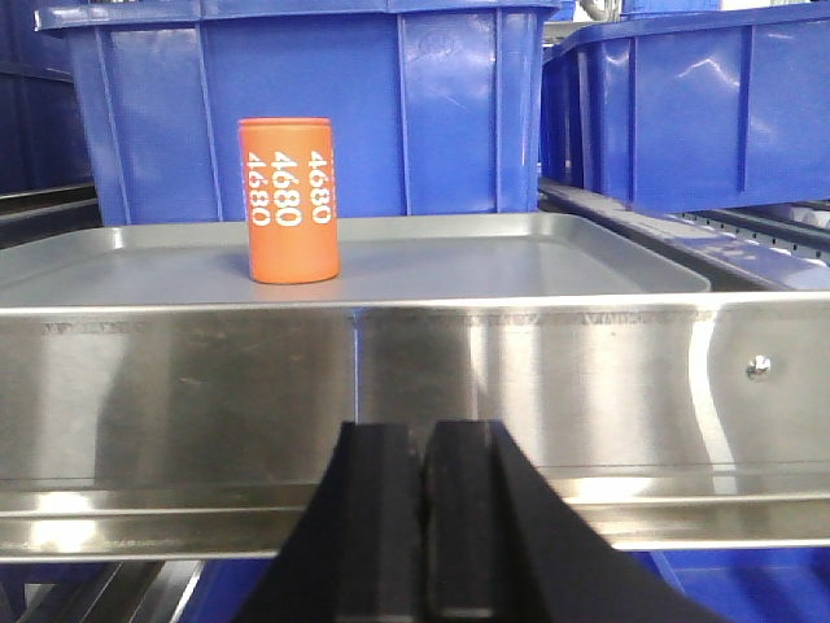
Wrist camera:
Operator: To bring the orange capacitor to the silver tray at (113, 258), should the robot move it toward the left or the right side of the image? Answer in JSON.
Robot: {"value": "left"}
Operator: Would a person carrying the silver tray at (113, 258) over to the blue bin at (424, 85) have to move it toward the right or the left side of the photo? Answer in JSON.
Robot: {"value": "right"}
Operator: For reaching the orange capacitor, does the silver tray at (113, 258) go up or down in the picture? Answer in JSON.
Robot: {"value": "up"}
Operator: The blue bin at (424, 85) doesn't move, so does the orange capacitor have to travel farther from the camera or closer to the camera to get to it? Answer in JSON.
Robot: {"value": "farther"}
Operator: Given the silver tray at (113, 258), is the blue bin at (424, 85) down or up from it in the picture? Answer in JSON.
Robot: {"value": "up"}
